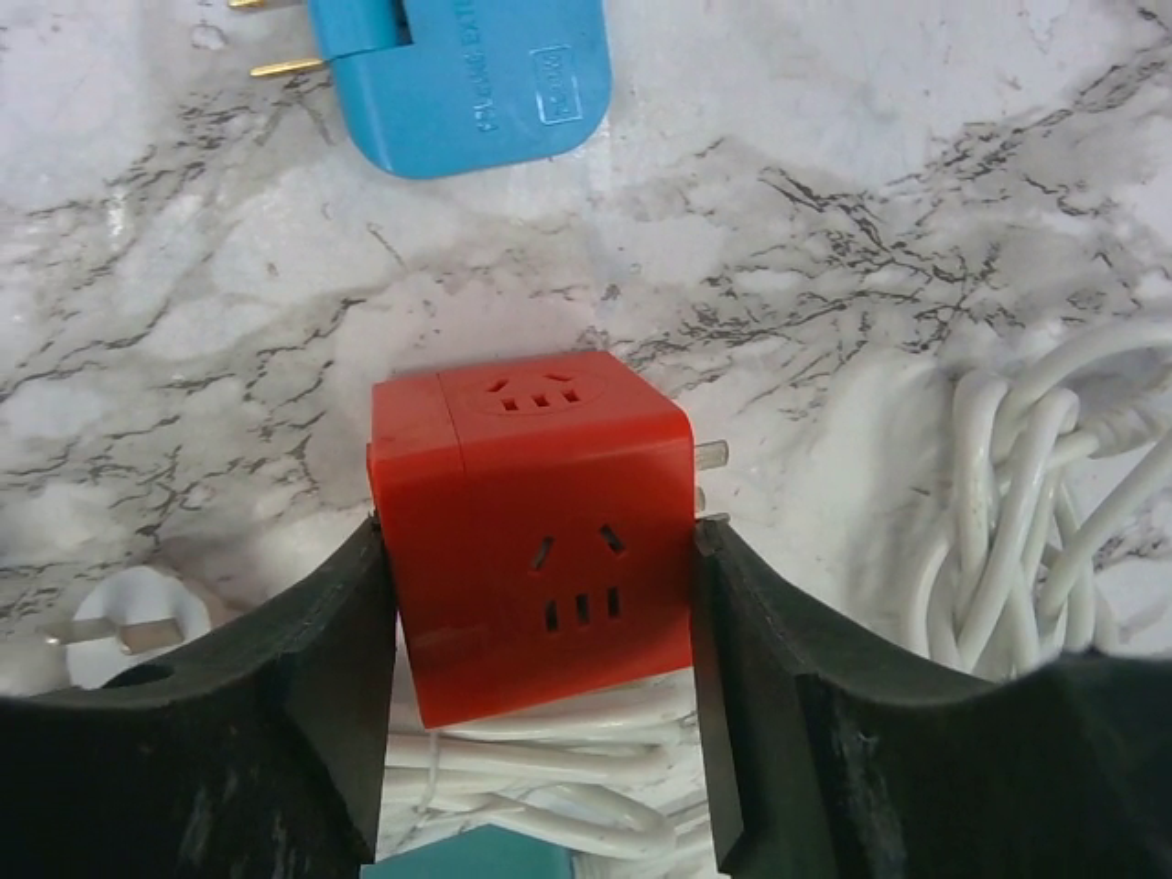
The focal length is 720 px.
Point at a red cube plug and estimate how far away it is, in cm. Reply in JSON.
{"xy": [531, 531], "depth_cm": 12.7}
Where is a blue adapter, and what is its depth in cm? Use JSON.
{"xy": [467, 74], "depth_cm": 14.5}
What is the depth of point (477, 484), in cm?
12.2
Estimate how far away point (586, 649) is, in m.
0.14
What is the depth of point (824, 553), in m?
0.23
